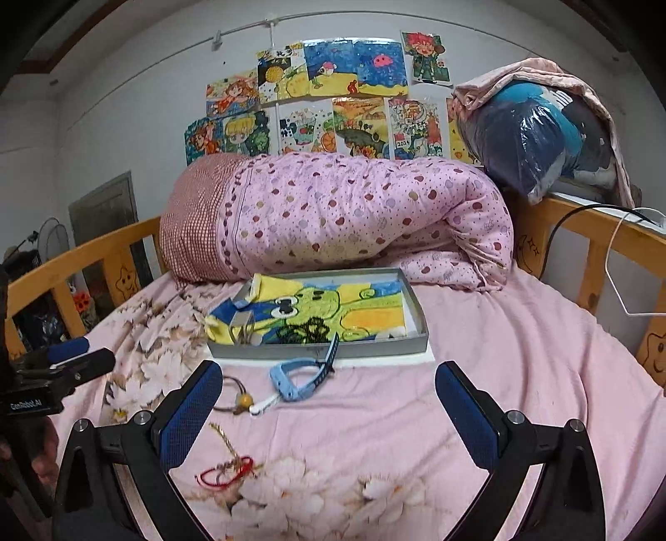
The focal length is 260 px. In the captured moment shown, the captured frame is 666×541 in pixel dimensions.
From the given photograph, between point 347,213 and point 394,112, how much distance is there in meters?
0.92

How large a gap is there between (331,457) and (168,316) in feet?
1.60

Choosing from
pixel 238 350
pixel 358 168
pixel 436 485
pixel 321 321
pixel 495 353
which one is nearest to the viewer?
pixel 436 485

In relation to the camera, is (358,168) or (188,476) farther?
(358,168)

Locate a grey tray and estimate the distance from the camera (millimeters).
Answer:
[374, 345], 346 millimeters

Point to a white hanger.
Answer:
(607, 271)

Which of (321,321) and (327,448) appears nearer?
(327,448)

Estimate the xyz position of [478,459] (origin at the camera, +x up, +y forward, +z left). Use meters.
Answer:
(-0.056, 0.060, -0.050)

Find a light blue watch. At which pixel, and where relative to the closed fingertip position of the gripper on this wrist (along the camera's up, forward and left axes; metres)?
(298, 376), offset (-0.084, 0.212, 0.043)

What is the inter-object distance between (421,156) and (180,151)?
1289 mm

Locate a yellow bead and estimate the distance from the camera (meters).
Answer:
[246,401], 0.283 meters

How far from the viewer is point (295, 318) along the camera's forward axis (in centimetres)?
47.4

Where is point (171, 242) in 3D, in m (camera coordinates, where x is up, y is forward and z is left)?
(0.132, 0.603, 0.432)

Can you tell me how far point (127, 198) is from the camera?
1.20 meters

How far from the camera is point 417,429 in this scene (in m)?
0.23

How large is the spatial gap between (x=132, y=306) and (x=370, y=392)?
0.59 metres

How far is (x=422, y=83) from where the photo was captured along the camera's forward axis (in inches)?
35.90

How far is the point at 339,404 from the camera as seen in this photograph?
0.29 meters

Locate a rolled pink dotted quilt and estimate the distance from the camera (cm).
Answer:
[354,217], 49.3 cm

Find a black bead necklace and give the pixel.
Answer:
(306,330)

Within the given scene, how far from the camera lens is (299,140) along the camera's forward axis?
1084 mm

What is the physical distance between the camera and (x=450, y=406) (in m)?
0.09

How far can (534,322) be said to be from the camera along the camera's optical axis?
316mm
